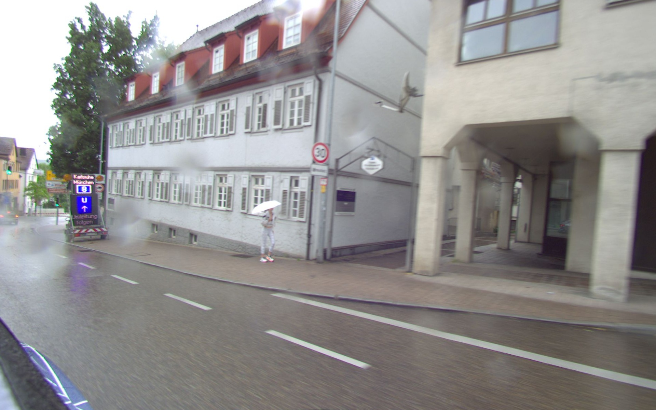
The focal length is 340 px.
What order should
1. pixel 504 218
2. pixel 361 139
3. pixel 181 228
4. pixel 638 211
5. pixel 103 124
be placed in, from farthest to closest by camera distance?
pixel 103 124, pixel 181 228, pixel 504 218, pixel 361 139, pixel 638 211

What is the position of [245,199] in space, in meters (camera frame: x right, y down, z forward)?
(-2.88, -0.17, 12.65)

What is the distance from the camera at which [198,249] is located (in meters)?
14.2

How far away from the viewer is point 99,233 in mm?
18167

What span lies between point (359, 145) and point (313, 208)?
282 cm

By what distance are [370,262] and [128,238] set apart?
1489cm

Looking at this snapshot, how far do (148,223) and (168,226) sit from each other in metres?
2.39

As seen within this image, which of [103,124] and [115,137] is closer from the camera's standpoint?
[115,137]

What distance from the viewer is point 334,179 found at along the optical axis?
1004 centimetres

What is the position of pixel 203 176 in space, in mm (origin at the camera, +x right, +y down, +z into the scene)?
(-5100, -1147, 14560)

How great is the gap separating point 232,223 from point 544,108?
10.5 m

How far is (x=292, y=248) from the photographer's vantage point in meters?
11.0

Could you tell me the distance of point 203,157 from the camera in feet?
48.0

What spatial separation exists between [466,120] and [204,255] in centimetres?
971

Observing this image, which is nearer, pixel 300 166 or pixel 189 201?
pixel 300 166

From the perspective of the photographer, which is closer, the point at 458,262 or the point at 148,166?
the point at 458,262

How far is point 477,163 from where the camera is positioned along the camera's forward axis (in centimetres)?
1021

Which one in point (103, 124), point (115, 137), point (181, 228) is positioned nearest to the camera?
point (181, 228)

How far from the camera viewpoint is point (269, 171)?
465 inches

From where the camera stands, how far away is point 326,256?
10.1 m

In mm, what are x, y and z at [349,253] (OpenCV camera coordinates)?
(853, 1596, 11225)

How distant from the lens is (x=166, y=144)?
55.5 feet

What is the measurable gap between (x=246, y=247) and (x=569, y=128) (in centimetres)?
1013
